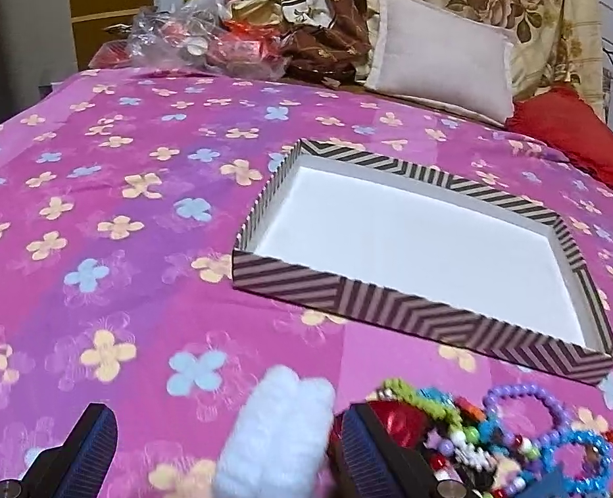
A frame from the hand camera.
Prompt: Is the spot at pixel <134, 470> more distant from the camera than 10 centimetres? (Y/N)
Response: Y.

Prompt: Estimate the distance from the camera to the spot at pixel <215, 82>.
Response: About 77.6 centimetres.

Prompt: How far from the camera would you say the spot at pixel <62, 212> is?
Response: About 36.3 centimetres.

